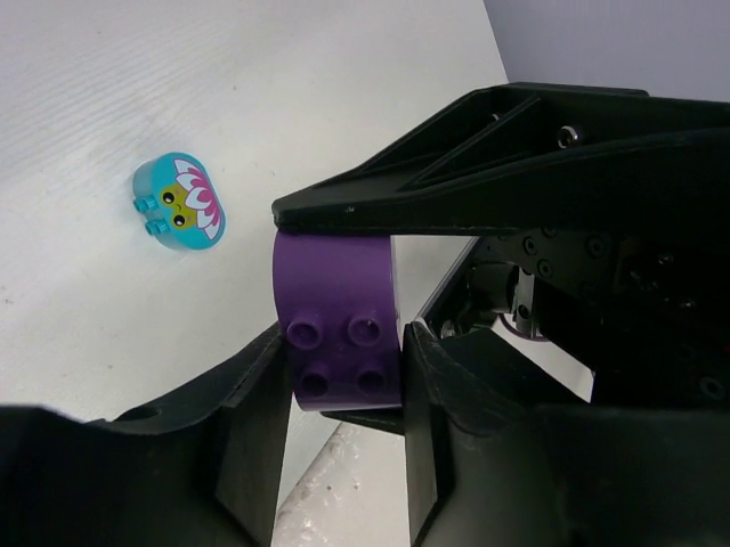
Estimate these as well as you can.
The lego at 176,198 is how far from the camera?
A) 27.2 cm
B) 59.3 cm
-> A)
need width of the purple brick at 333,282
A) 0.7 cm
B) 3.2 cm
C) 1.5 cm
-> B)
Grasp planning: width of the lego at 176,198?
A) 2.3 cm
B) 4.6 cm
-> B)
